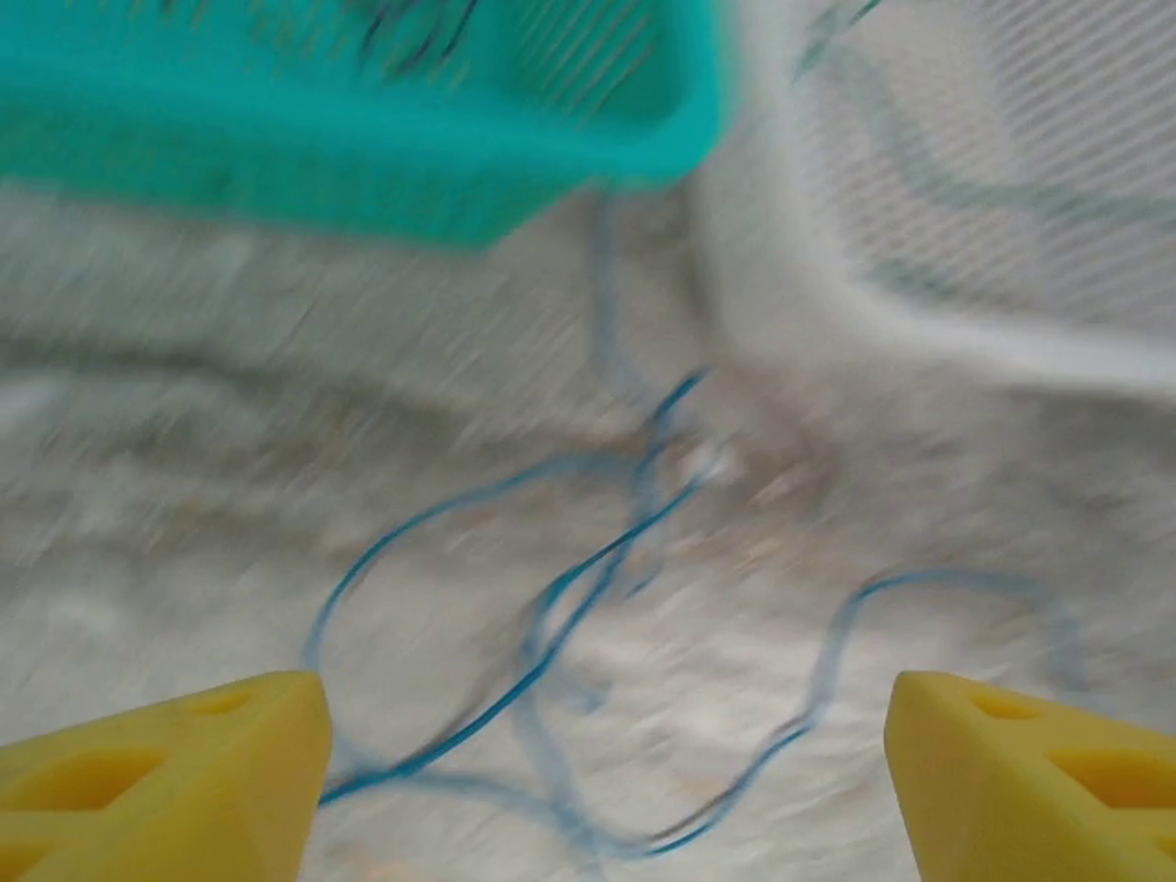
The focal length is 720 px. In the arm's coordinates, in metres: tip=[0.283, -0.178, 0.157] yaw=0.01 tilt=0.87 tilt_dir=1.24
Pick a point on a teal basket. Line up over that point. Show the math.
Teal basket: pixel (434, 120)
Where the gripper would land: (435, 710)
Offset right in the picture ≈ -0.027 m
Offset up in the picture ≈ 0.114 m
Picture right, in the arm's axes = (cos(yaw), sin(yaw)) = (cos(0.01), sin(0.01)) = (1.000, 0.010)
Picture up, in the arm's axes = (-sin(yaw), cos(yaw)) = (-0.010, 1.000)
Move = offset right * picture right + offset up * picture up = -0.027 * (1.000, 0.010) + 0.114 * (-0.010, 1.000) = (-0.028, 0.114) m
Target = tip + move = (0.283, -0.178) + (-0.028, 0.114) = (0.255, -0.064) m
Distance to move = sqrt((-0.028)^2 + 0.114^2) = 0.117 m
Lined up before moving (within 0.02 m)? 0.117 >= 0.02, so no
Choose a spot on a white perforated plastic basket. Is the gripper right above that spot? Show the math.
White perforated plastic basket: pixel (941, 182)
Where the gripper would land: (435, 710)
Offset right in the picture ≈ 0.225 m
Offset up in the picture ≈ 0.246 m
Picture right, in the arm's axes = (cos(yaw), sin(yaw)) = (cos(0.01), sin(0.01)) = (1.000, 0.010)
Picture up, in the arm's axes = (-sin(yaw), cos(yaw)) = (-0.010, 1.000)
Move = offset right * picture right + offset up * picture up = 0.225 * (1.000, 0.010) + 0.246 * (-0.010, 1.000) = (0.223, 0.248) m
Target = tip + move = (0.283, -0.178) + (0.223, 0.248) = (0.506, 0.070) m
Distance to move = sqrt(0.223^2 + 0.248^2) = 0.334 m
Lined up (within 0.02 m)? 0.334 >= 0.02, so no
